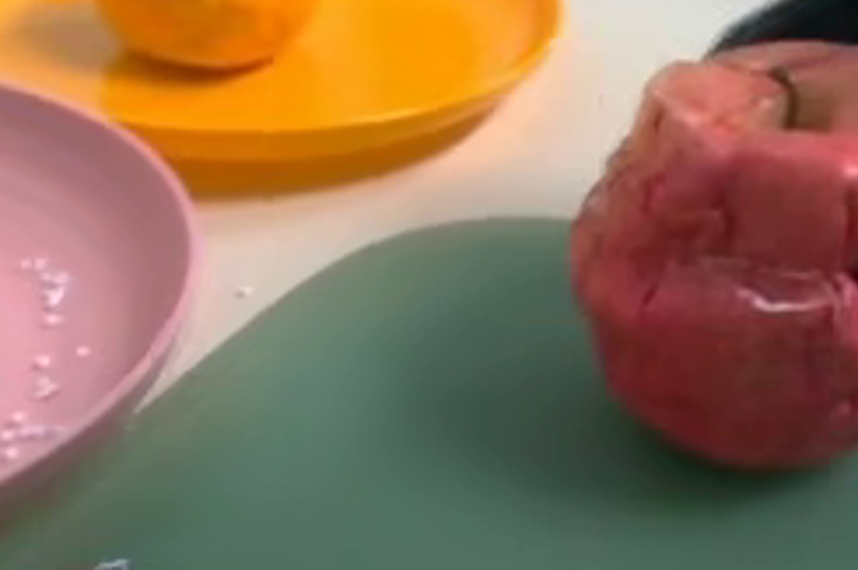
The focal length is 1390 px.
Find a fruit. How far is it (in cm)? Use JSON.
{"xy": [772, 162], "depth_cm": 23.0}
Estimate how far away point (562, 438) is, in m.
0.278
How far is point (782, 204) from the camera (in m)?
0.230
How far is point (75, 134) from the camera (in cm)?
32.7
